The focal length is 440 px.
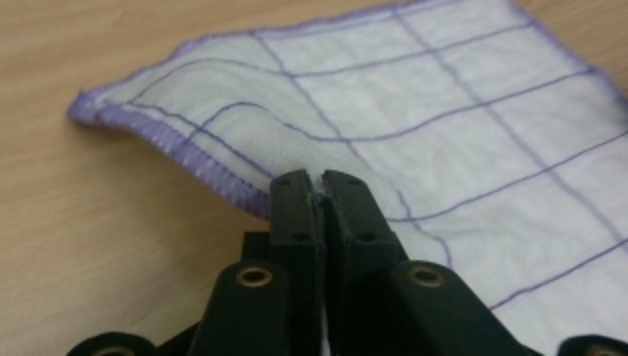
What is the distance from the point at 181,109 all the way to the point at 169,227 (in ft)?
0.153

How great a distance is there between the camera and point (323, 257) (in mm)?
87

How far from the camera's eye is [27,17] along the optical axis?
20.5 centimetres

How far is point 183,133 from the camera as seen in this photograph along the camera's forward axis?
0.526ft

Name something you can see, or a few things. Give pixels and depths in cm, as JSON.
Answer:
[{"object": "cloth", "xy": [409, 83], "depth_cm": 24.0}]

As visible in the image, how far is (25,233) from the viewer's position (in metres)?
0.144

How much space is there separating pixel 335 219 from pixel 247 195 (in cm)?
5.9

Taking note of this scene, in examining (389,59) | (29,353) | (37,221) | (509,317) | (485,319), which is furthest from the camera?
(389,59)

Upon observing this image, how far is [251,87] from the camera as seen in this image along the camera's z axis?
0.647ft

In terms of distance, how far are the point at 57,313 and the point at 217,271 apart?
5.4 cm

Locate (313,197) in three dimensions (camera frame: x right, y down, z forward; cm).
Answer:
(-0.1, 0.5, 10.5)

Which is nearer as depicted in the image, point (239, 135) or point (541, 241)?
point (239, 135)

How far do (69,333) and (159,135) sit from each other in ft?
0.244

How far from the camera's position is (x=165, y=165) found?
17.5 cm

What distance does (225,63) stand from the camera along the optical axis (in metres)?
0.205

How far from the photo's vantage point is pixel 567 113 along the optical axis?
0.836ft

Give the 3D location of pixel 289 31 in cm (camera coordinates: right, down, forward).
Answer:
(-1.4, -8.1, 24.3)

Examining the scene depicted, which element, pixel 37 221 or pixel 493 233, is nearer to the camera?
pixel 37 221
